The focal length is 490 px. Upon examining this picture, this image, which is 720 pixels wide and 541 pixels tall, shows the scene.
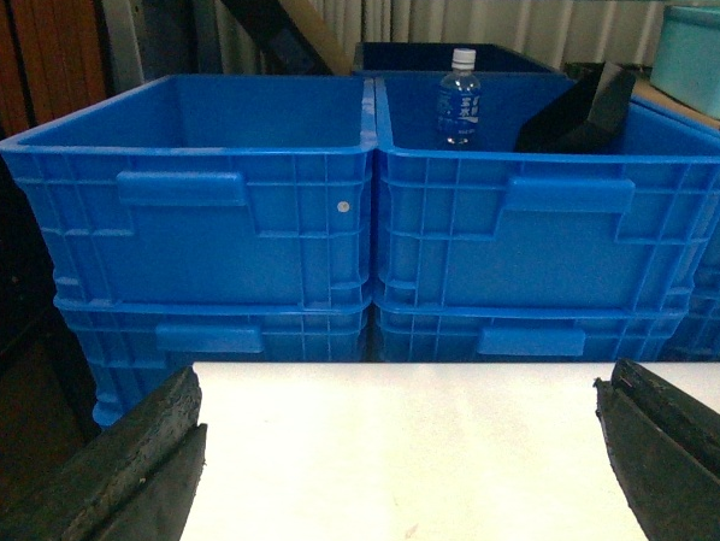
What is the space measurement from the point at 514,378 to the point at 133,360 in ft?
1.27

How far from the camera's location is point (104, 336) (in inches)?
19.27

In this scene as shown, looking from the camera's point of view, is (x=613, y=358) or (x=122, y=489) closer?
(x=122, y=489)

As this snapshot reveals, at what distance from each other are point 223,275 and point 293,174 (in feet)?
0.40

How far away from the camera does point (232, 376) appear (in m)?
0.46

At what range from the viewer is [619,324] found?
0.48 m

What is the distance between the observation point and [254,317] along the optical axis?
471 mm

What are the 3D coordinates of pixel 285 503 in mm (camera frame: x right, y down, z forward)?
(-54, 169, 350)

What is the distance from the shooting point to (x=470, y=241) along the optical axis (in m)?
0.43

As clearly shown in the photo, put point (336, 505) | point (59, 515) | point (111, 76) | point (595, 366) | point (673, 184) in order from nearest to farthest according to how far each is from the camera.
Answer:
1. point (59, 515)
2. point (336, 505)
3. point (673, 184)
4. point (595, 366)
5. point (111, 76)

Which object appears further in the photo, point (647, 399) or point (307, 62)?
point (307, 62)

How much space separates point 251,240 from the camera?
1.410ft

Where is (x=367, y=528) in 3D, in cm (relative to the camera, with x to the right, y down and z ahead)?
(0.5, 17.9, 33.4)

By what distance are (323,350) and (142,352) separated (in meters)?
0.18

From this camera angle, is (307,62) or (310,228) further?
(307,62)

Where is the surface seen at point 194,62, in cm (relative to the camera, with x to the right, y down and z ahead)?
(-34.4, -43.6, 101.4)

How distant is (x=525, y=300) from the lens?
18.41 inches

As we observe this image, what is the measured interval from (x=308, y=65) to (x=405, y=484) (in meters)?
1.08

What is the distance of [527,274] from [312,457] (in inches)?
9.90

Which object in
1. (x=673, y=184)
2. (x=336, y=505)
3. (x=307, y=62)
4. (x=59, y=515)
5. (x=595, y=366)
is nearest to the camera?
(x=59, y=515)

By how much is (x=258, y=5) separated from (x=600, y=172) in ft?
3.27

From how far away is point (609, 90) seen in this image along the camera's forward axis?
1.908 ft

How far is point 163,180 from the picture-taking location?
0.39 m
